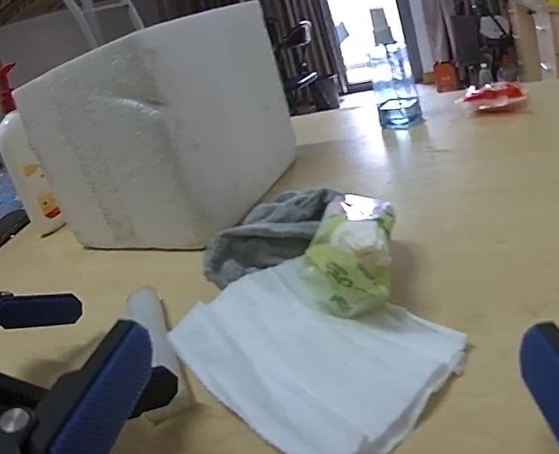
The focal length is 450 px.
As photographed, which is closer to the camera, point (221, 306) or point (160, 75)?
point (221, 306)

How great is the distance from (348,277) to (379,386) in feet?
0.16

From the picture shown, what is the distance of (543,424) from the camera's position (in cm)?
12.6

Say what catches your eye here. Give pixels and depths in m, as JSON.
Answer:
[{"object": "green pack", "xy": [353, 254], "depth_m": 0.183}]

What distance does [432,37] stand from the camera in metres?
3.24

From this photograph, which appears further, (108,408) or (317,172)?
(317,172)

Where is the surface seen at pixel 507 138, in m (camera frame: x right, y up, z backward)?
(0.195, 0.076, -0.343)

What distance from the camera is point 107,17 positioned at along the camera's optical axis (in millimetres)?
3192

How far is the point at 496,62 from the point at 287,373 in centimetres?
299.1

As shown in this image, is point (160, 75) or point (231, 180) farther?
point (231, 180)

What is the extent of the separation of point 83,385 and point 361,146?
1.241 ft

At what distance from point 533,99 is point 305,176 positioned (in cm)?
26.3

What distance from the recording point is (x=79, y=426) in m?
0.07

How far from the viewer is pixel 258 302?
220 millimetres

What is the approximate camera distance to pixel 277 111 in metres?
0.41

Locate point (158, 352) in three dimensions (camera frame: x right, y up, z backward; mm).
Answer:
(-65, -66, -223)

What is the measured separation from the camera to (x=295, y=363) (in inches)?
6.99

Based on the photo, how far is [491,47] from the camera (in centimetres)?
255.3
